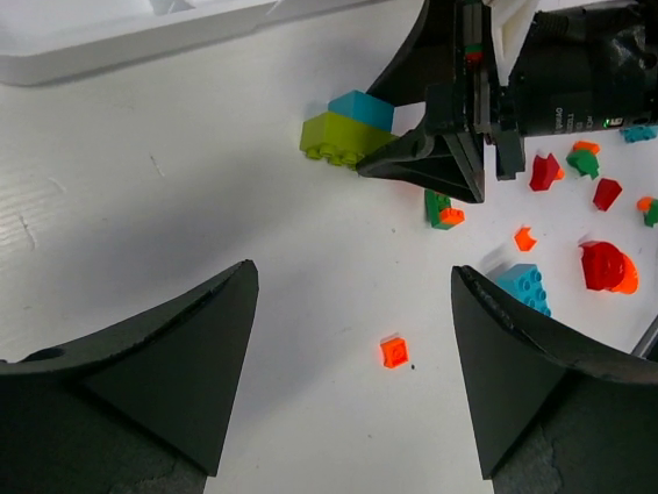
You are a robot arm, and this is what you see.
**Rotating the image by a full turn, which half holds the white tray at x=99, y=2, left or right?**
left

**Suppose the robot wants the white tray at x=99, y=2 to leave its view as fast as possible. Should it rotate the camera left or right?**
right

